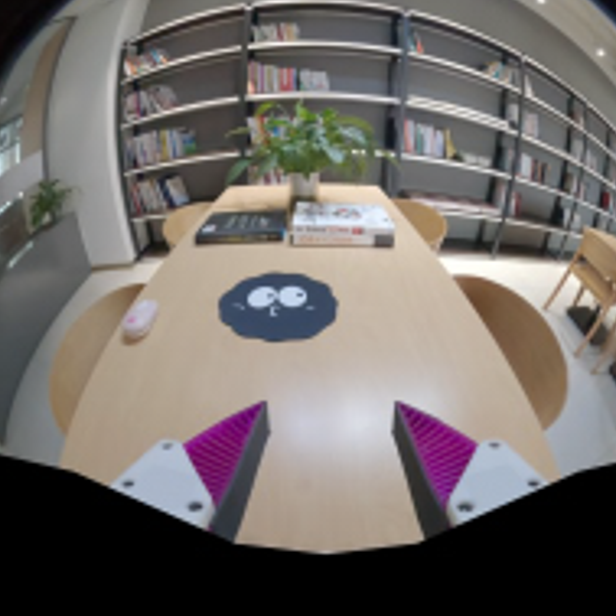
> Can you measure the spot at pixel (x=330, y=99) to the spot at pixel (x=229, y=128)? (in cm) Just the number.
83.9
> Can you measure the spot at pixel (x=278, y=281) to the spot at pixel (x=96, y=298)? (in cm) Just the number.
217.9
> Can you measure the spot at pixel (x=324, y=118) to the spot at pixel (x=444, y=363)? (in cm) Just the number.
80.3
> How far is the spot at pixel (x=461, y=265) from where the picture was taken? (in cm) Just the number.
216.5
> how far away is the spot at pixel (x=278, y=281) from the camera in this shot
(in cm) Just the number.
58.0
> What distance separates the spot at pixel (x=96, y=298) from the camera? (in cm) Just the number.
189.8
